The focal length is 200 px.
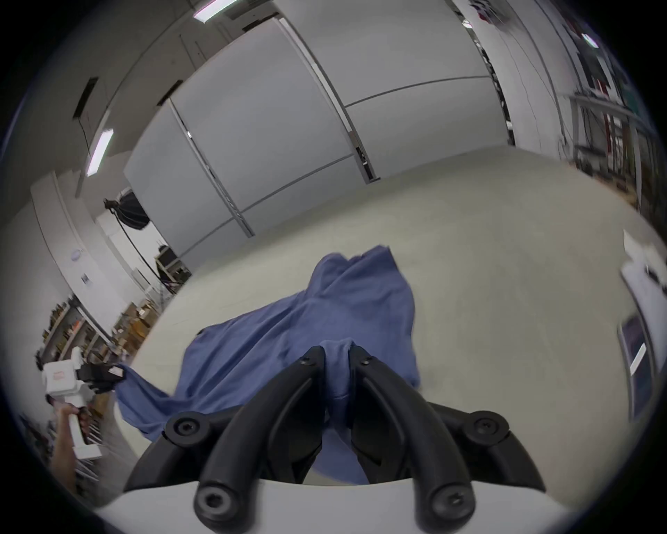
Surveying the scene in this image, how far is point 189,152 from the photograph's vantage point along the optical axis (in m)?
1.08

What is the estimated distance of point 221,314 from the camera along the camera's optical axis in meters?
0.52

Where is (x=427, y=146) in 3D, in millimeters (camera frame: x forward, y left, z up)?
(1045, -617, 789)

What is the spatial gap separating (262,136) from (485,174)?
1.25m

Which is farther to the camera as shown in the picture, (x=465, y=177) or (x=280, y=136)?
(x=280, y=136)

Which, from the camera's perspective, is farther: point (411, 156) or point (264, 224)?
point (264, 224)

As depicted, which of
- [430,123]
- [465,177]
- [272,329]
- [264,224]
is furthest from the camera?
[264,224]

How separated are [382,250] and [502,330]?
9.45 inches

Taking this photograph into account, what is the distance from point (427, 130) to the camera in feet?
3.21

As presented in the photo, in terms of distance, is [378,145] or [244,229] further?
[244,229]

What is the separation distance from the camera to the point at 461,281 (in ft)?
0.89

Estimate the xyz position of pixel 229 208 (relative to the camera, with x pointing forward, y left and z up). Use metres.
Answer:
(1.358, 0.806, 0.461)

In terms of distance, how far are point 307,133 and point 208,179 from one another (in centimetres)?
82.1

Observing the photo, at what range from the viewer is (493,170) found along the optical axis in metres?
0.47

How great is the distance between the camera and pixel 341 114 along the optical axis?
982 millimetres

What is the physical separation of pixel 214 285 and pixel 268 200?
0.82m

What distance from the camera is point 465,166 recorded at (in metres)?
0.58

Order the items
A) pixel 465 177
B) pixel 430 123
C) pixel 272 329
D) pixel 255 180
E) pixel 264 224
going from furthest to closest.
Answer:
1. pixel 264 224
2. pixel 255 180
3. pixel 430 123
4. pixel 465 177
5. pixel 272 329

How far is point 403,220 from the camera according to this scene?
1.560 feet

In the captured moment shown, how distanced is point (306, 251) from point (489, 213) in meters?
0.50

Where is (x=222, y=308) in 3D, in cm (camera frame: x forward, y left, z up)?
(54.6, 34.4, -12.8)

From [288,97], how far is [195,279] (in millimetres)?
1246

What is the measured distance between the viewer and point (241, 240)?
152.1 cm
